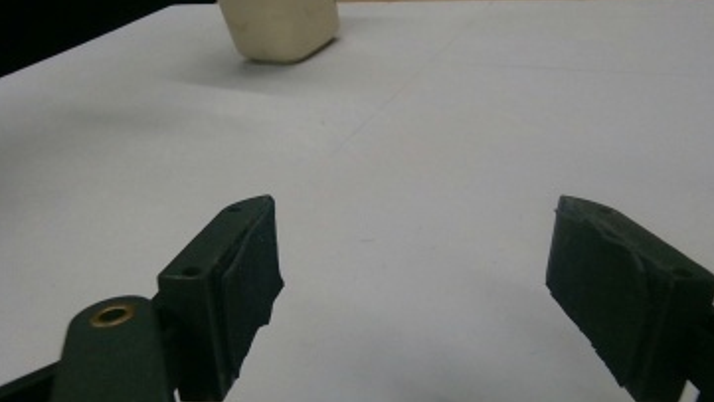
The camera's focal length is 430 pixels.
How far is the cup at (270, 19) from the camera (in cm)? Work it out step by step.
True size ≈ 9.6 cm
Edge pixels: (226, 19), (339, 19)
Size in pixels = 339 − 226 = 113 px
Distance = focal length × true size / size in pixels = 430 × 9.6 / 113 = 36.5 cm
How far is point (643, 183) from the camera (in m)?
0.188
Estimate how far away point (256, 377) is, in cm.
14.7
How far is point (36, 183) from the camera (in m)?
0.283
